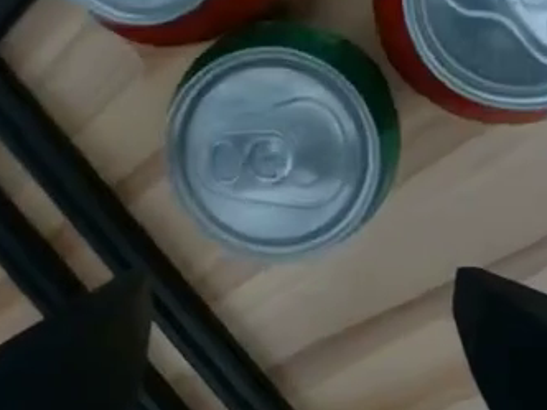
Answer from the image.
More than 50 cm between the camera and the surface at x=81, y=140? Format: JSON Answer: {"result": false}
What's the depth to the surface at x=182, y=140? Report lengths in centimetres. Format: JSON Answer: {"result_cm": 13.6}
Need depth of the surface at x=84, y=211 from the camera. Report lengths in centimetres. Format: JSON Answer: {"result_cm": 27.1}
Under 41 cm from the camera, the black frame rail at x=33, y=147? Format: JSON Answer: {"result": true}
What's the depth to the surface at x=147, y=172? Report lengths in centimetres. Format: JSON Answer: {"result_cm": 27.6}
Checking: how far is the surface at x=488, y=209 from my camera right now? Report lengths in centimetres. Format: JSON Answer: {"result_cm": 24.9}
